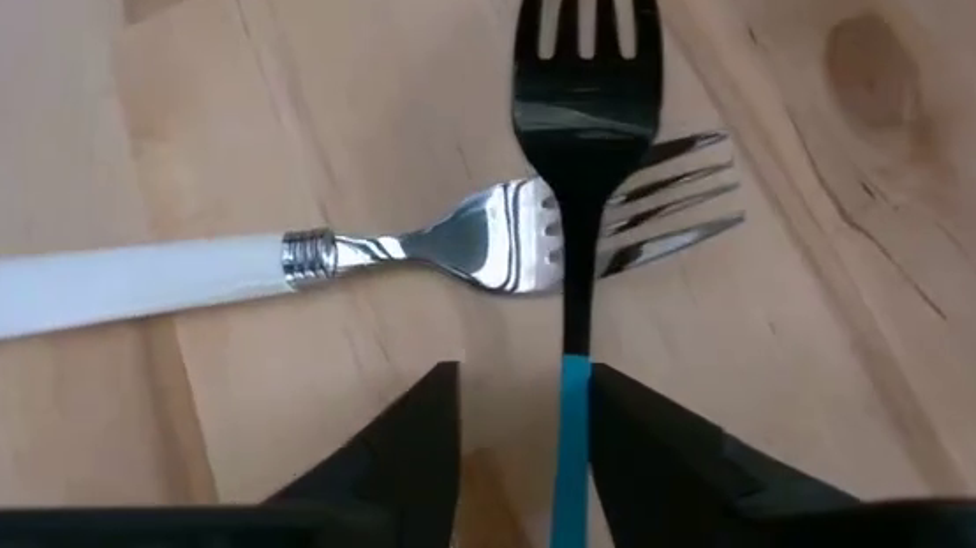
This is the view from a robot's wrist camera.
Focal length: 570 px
1. Where does the white-handled fork sit laterally compared with the fingertips? No need to be exact.
left by 0.12 metres
